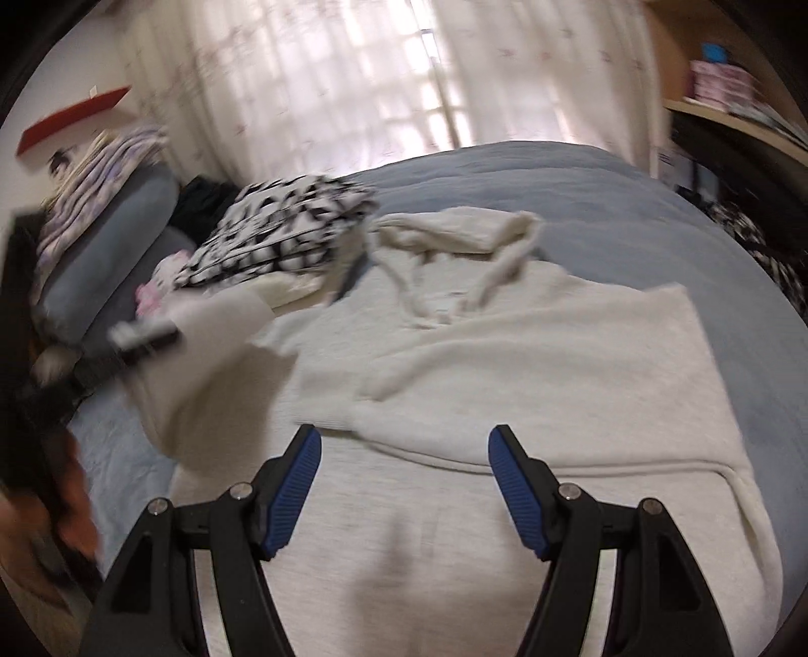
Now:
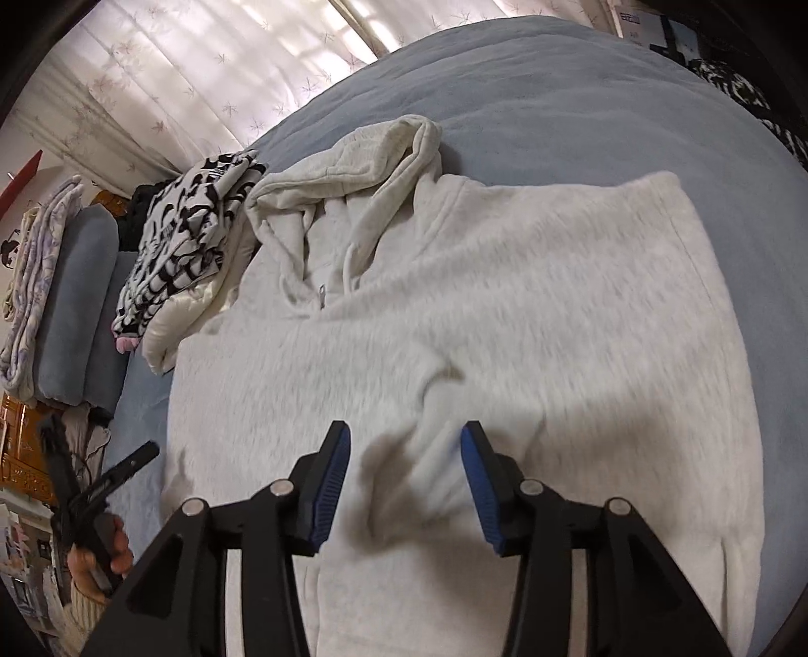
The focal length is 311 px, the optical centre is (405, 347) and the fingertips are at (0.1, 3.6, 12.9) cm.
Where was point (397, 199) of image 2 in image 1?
[510, 267]
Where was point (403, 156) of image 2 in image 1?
[513, 239]
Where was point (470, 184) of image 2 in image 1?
[563, 271]
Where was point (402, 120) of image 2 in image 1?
[523, 214]
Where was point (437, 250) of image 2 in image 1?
[544, 305]
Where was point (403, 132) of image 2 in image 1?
[518, 222]
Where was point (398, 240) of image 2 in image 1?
[511, 294]
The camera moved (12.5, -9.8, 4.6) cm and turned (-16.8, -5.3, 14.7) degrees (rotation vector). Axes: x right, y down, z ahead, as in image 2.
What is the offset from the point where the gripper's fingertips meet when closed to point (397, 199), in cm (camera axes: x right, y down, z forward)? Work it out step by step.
In image 1: (510, 267)
Lens distortion: too large to triangulate
Depth ~ 24.0 cm
Right of the camera ~ -0.7 cm
Down from the camera ~ -12.4 cm
Offset = (right, down, depth) - fingertips = (-0.7, -12.4, 24.0) - (0.1, 3.6, 12.9) = (-0.8, -16.0, 11.1) cm
Between the fingers? no
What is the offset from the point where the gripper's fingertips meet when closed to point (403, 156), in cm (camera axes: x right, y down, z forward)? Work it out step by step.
In image 1: (513, 239)
Lens distortion: too large to triangulate
Depth ~ 25.9 cm
Right of the camera ~ -0.2 cm
Down from the camera ~ -18.5 cm
Offset = (right, down, depth) - fingertips = (-0.2, -18.5, 25.9) - (0.1, 3.6, 12.9) = (-0.3, -22.1, 13.0) cm
Between the fingers? no
